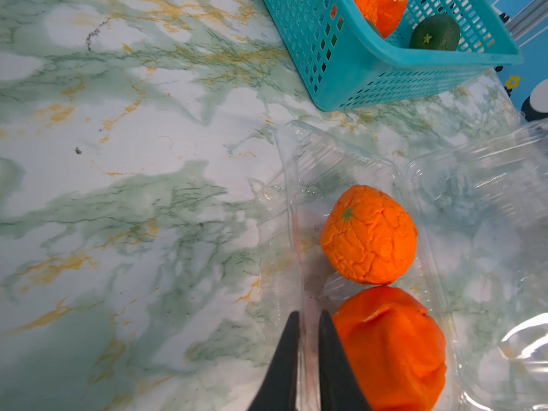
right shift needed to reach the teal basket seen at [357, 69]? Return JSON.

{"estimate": true}

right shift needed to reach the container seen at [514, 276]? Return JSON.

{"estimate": true}

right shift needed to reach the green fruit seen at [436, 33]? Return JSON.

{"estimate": true}

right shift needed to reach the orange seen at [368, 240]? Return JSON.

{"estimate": true}

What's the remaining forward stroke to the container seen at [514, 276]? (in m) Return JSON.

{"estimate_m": 0.172}

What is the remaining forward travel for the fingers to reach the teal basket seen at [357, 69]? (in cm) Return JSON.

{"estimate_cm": 15.3}

